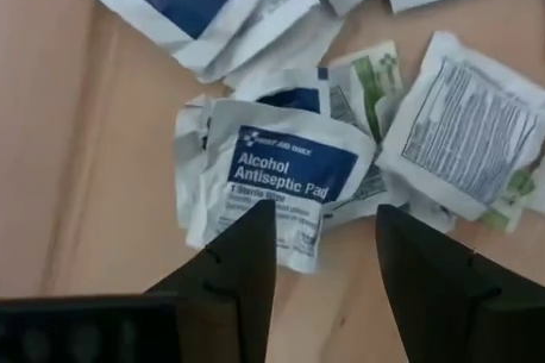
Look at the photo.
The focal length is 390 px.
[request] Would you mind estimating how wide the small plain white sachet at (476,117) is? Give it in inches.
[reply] 1.7
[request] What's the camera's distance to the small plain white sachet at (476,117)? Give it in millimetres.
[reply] 117
